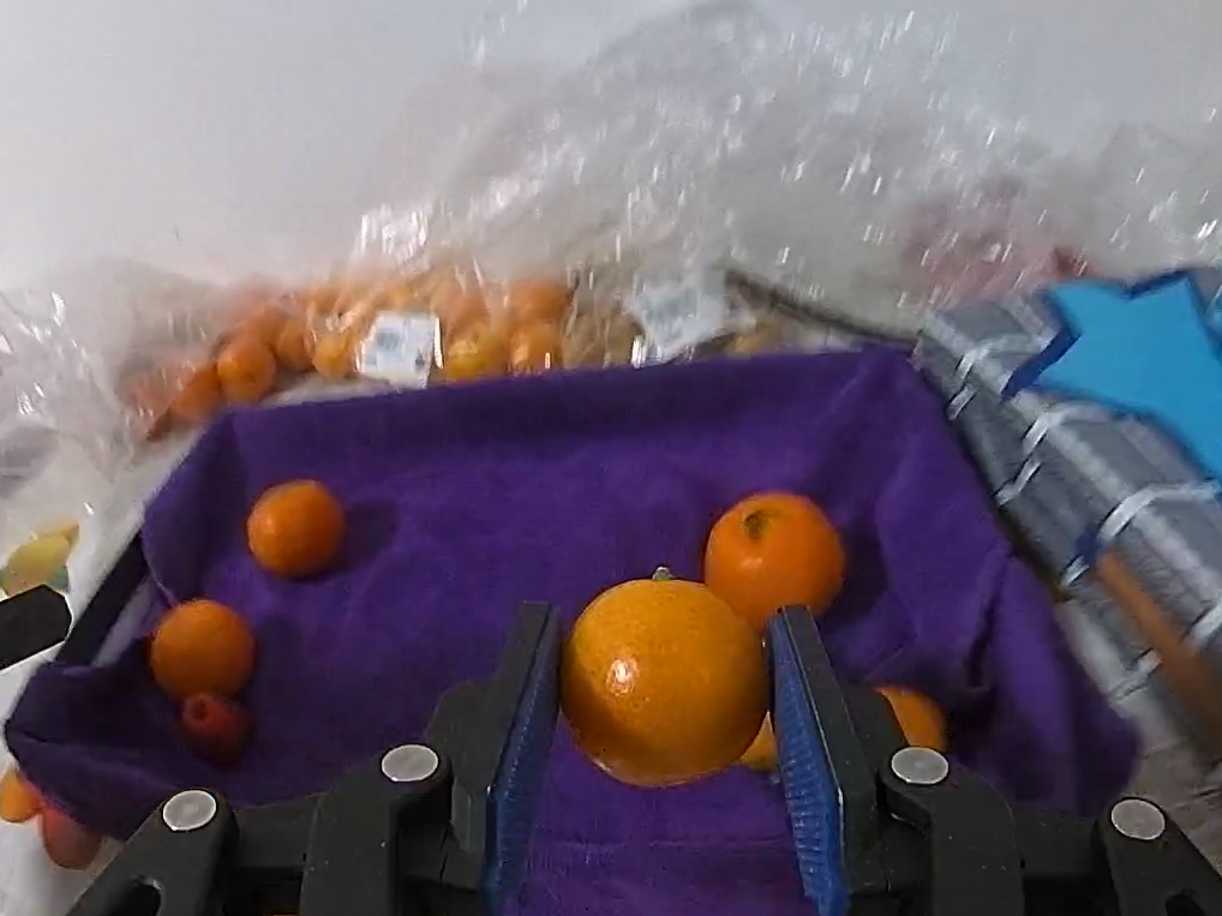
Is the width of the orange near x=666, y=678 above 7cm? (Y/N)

N

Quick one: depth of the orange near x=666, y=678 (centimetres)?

about 10.4cm

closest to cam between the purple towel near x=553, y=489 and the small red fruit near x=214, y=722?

the small red fruit

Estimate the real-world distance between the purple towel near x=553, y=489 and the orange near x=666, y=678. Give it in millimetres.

about 200mm

